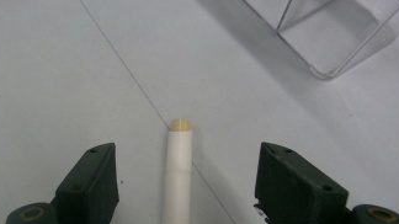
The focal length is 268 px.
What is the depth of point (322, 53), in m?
0.156
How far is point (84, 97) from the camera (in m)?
0.159
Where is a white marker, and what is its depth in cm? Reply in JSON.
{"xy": [177, 203], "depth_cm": 12.5}
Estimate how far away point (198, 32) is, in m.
0.169
